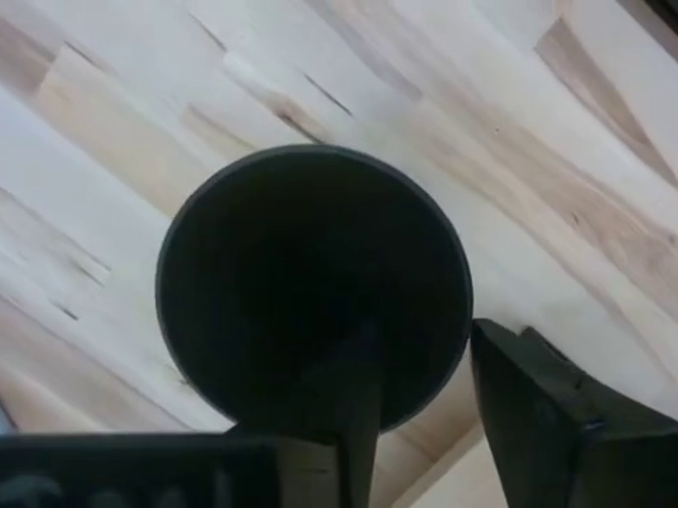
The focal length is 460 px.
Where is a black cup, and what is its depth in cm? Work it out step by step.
Pixel: (312, 251)
Edge pixels: (157, 274), (470, 295)
Size in the image = √((470 - 157)² + (295 - 274)²) = 314 px
True size ≈ 7.5 cm
Distance = focal length · true size / size in the image = 460 · 7.5 / 314 = 11.0 cm
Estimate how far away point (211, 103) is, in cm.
22.5
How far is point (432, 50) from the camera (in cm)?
21.7
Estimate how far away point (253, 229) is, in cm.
10.8
